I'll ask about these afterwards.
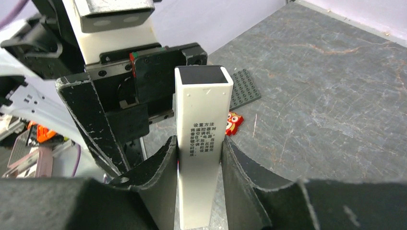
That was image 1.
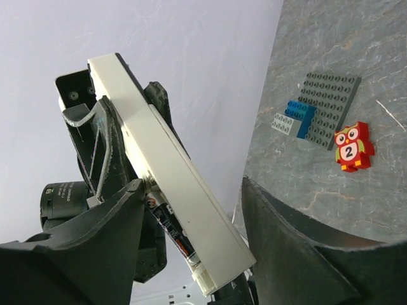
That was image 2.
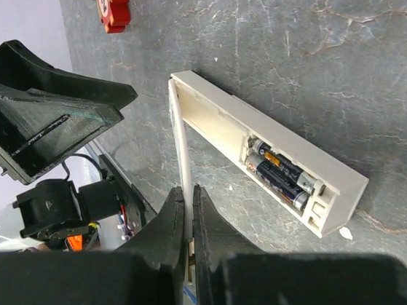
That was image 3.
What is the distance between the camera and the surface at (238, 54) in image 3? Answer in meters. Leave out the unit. 0.200
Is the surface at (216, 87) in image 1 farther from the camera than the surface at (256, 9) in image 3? no
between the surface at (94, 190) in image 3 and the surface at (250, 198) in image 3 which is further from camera surface at (94, 190) in image 3
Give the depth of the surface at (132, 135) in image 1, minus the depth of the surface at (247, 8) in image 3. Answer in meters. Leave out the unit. 0.029
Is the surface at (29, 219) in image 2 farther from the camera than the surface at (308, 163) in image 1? yes
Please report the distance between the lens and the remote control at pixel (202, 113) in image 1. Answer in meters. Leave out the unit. 0.112
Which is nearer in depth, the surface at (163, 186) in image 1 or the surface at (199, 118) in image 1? surface at (163, 186) in image 1
